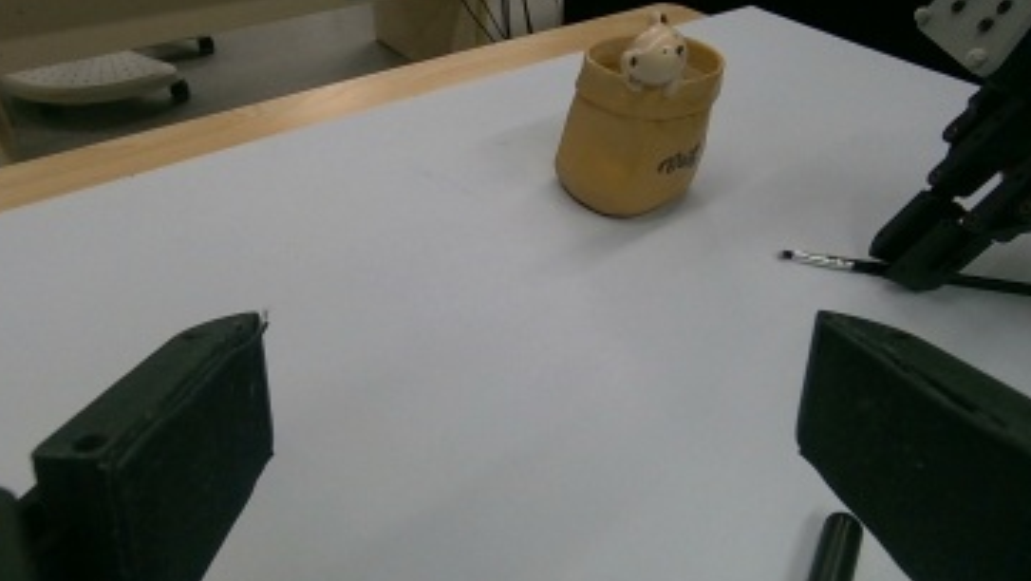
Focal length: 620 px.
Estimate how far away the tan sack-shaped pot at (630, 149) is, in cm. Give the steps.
True size: about 7.4 cm
Edge pixels: (573, 105), (705, 141)
Apparent size = sqrt((705 - 573)^2 + (141 - 105)^2) = 137 px
Depth = focal length * true size / apparent size = 620 * 7.4 / 137 = 33.5 cm
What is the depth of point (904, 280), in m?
0.307
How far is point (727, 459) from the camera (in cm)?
23.6
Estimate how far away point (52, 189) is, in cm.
39.3
